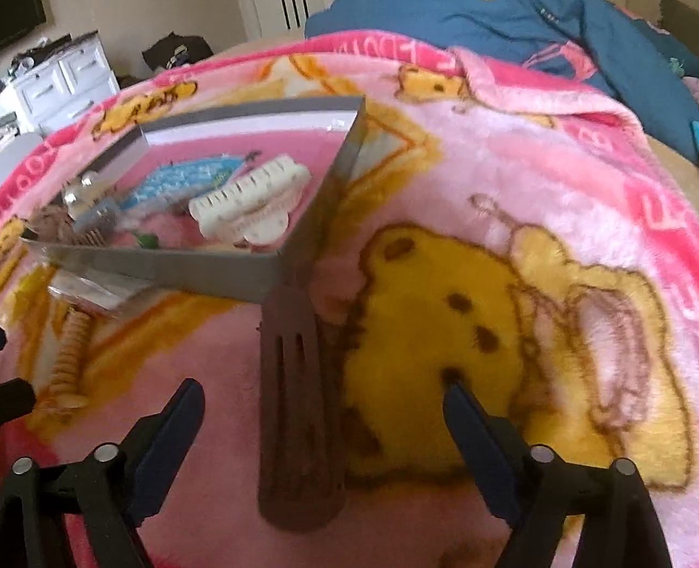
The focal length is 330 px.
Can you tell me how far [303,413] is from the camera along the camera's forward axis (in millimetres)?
125

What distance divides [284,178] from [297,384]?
0.399 feet

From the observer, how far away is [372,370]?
0.143 meters

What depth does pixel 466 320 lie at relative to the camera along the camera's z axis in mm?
154

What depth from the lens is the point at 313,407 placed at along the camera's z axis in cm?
12.6

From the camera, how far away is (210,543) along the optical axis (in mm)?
93

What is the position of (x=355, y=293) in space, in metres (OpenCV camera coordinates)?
(0.003, 0.005, 0.178)

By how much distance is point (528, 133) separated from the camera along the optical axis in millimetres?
261

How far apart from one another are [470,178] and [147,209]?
0.237m

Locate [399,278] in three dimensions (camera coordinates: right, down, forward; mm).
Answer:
(27, -3, 180)

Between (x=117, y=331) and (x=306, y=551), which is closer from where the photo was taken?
(x=306, y=551)

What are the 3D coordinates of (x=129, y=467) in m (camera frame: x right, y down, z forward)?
(-0.053, 0.045, 0.059)

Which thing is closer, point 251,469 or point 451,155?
point 251,469

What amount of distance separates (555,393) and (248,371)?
0.141m

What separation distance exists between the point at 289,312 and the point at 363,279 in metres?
0.052

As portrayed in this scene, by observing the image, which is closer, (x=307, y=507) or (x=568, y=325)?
(x=307, y=507)

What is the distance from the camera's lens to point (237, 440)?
0.407 ft

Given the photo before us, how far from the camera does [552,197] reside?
0.211m

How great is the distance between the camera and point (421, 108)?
0.328 m

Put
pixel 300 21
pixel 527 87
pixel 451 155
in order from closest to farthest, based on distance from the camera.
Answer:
pixel 451 155 → pixel 527 87 → pixel 300 21

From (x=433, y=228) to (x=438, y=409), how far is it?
115mm

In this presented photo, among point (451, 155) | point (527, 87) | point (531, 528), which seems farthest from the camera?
point (527, 87)

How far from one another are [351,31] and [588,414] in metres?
0.585
